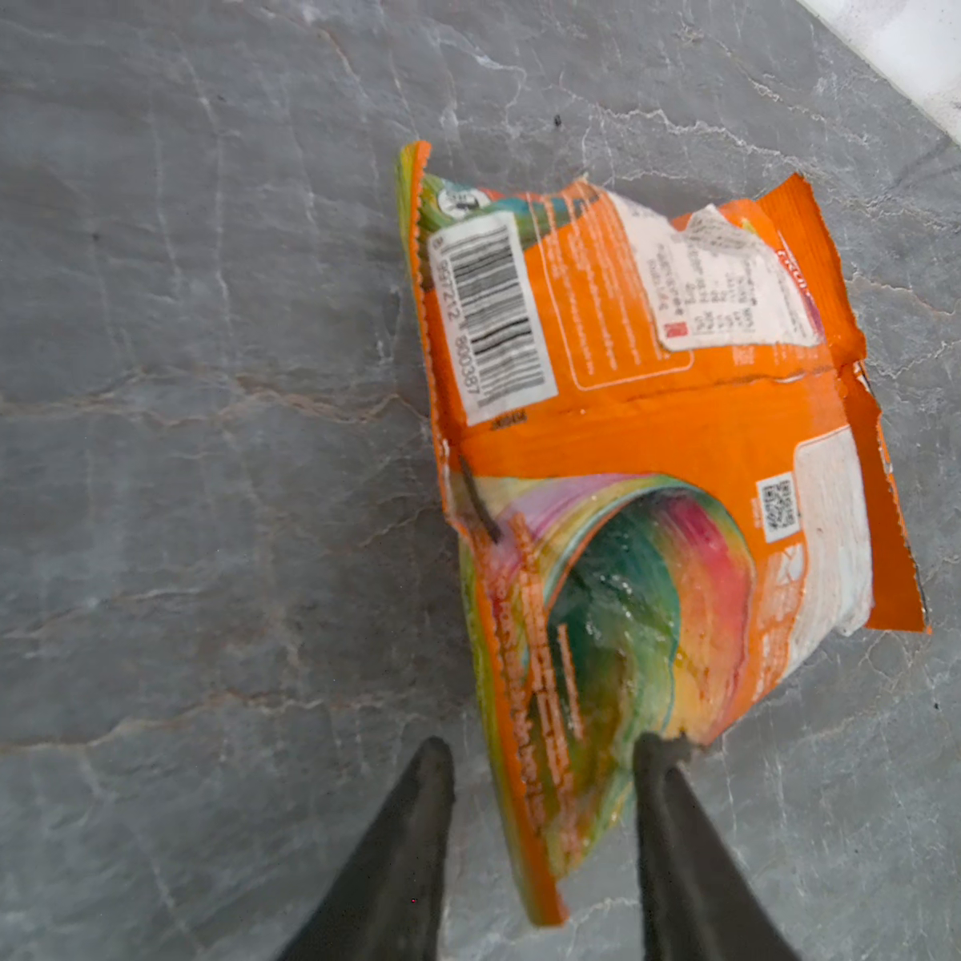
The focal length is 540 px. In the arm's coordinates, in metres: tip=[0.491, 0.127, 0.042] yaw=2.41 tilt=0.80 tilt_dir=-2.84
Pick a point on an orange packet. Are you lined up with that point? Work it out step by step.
Orange packet: at (649, 398)
Going straight down, the gripper lands at: (533, 771)
Gap right in the picture: about 0.016 m
Gap up in the picture: about 0.061 m
Picture right, in the arm's axes = (cos(yaw), sin(yaw)) = (cos(2.41), sin(2.41)) = (-0.744, 0.668)
Picture up, in the arm's axes = (-sin(yaw), cos(yaw)) = (-0.668, -0.744)
Move = gap right * picture right + gap up * picture up = 0.016 * (-0.744, 0.668) + 0.061 * (-0.668, -0.744) = (-0.053, -0.035) m
Goal = tip + move = (0.491, 0.127) + (-0.053, -0.035) = (0.438, 0.092) m
Length of the move = sqrt((-0.053)^2 + (-0.035)^2) = 0.064 m
Lined up (within 0.02 m)? 0.064 >= 0.02, so no
